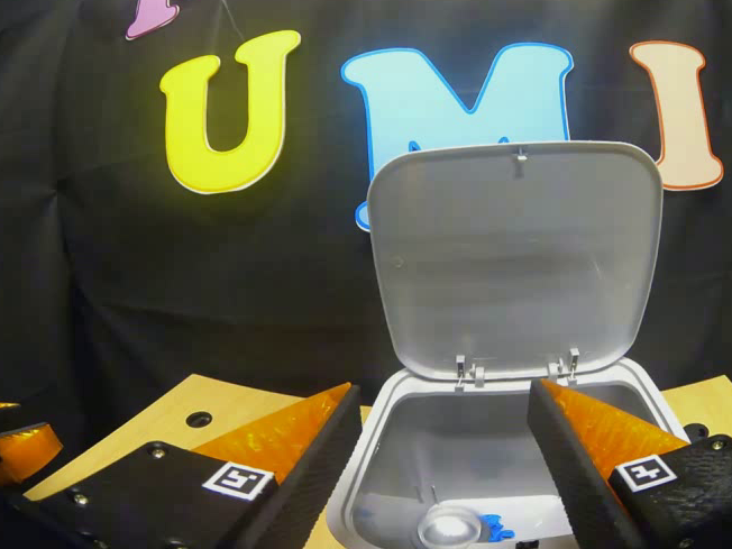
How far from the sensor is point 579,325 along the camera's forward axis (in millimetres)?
232

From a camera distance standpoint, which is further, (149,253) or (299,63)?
(149,253)

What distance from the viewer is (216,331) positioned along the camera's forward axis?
65.7cm

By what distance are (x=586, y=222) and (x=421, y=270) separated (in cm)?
11.8

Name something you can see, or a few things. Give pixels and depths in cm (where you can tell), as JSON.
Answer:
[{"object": "lid", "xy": [515, 254], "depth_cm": 22.0}, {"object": "hinges", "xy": [555, 373]}, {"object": "pop can", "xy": [450, 528]}]

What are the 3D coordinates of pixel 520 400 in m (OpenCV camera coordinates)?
(0.118, 0.120, 0.255)

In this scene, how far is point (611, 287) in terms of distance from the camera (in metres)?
0.21

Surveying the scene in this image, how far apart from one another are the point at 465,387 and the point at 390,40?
52.1cm

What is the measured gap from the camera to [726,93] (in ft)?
0.97

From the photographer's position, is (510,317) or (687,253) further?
(687,253)

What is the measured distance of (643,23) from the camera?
30.4 centimetres

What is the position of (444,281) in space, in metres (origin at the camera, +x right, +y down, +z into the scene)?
(0.053, 0.006, 0.243)

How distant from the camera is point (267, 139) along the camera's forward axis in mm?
512

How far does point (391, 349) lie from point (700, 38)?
2.796 ft

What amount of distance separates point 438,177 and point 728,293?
68.1 centimetres

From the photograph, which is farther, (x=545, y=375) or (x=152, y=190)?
(x=152, y=190)

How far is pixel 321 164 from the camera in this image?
0.51 m

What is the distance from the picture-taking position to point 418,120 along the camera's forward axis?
450 mm
